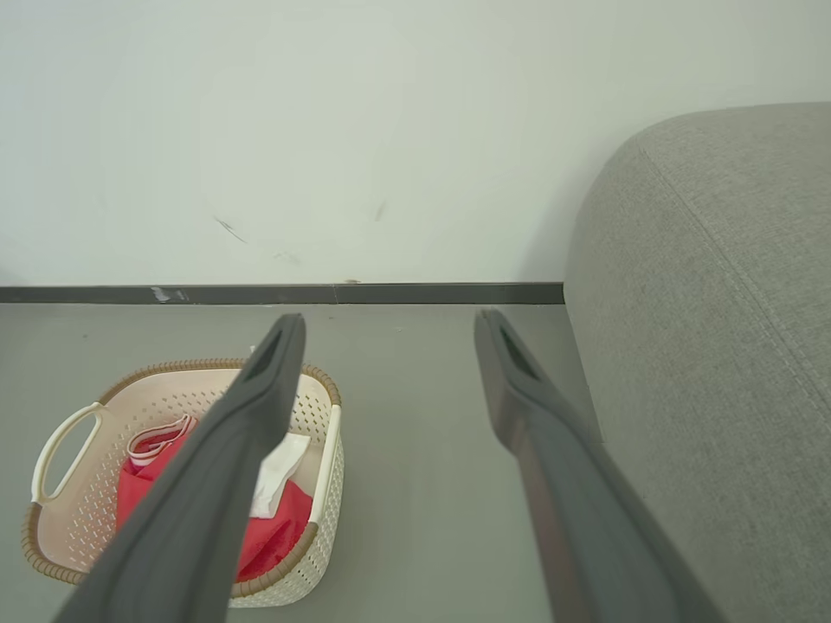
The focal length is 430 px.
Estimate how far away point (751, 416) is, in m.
0.220
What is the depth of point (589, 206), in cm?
45.8
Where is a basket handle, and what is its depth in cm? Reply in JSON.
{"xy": [94, 409], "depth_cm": 47.2}
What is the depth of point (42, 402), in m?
0.696
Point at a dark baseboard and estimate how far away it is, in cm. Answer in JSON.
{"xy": [344, 292], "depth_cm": 75.1}
